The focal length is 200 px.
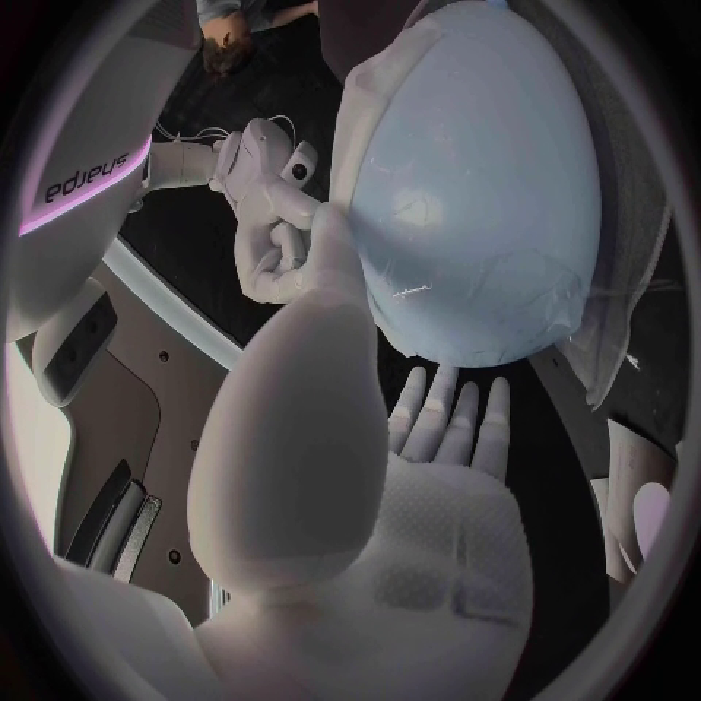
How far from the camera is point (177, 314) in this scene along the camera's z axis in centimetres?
121.2

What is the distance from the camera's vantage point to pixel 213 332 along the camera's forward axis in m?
1.444

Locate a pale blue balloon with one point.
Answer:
(468,192)

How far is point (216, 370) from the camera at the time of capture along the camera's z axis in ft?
4.496

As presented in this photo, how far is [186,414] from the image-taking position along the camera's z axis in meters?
1.053

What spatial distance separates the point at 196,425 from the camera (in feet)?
3.571

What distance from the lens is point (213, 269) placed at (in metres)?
1.151

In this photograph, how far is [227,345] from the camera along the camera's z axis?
1518 millimetres

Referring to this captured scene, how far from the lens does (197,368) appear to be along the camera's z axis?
123.7 cm
